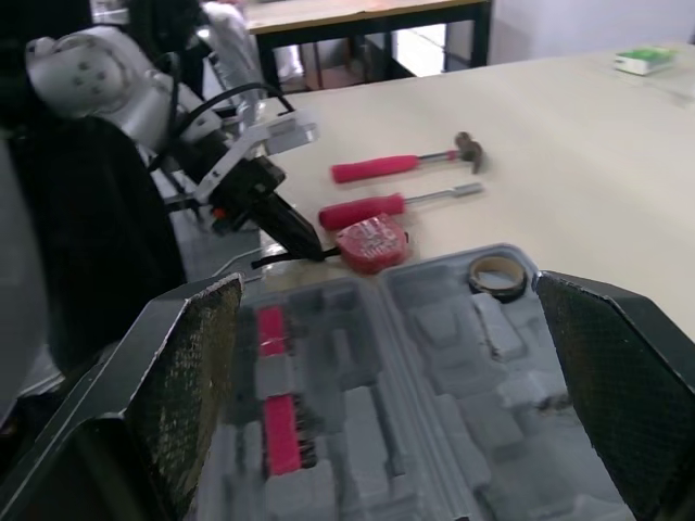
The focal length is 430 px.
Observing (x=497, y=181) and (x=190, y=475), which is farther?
(x=497, y=181)

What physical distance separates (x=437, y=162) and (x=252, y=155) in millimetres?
253

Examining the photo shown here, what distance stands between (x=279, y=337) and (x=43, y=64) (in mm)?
250

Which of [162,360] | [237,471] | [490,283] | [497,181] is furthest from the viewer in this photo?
[497,181]

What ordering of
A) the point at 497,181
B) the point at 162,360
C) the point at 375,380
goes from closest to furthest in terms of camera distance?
the point at 162,360, the point at 375,380, the point at 497,181

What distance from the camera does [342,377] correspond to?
271 mm

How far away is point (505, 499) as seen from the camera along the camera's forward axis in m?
0.21

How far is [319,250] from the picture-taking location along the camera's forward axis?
1.232 ft

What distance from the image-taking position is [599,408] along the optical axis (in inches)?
2.97

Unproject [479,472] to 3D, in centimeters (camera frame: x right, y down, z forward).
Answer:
(6.7, 10.8, 21.4)

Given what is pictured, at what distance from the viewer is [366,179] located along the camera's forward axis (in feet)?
1.62

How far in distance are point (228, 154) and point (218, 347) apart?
27.5 centimetres

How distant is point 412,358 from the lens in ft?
0.89

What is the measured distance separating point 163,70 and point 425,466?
1.152 feet

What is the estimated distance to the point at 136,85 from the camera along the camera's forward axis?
0.32 m

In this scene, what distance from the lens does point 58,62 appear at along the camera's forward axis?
0.29 meters

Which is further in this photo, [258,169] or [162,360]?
[258,169]

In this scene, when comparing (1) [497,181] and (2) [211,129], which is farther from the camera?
(1) [497,181]

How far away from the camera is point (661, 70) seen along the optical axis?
2.330ft

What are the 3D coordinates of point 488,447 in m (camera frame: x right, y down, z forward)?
(0.076, 0.102, 0.230)

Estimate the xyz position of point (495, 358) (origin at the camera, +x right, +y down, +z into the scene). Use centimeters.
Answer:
(9.6, 6.4, 27.7)

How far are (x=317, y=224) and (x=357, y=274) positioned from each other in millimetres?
90

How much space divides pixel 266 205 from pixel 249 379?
0.14m
